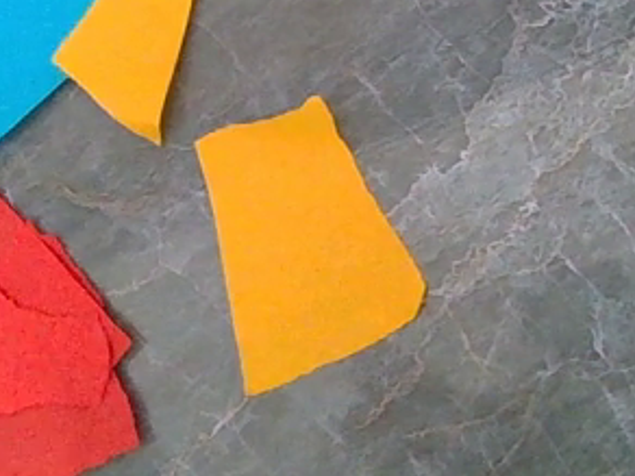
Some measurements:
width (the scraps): 44 mm.
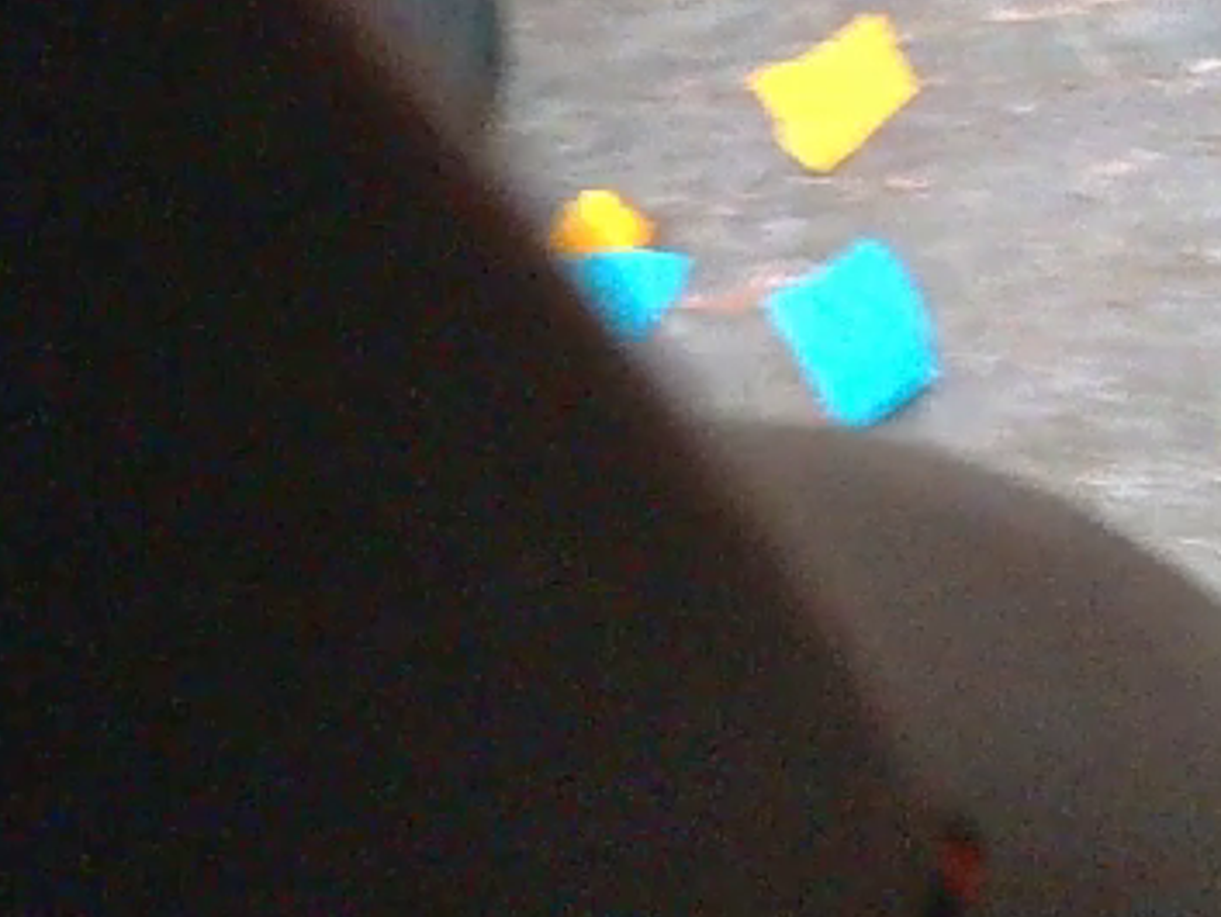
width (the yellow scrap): 50 mm.
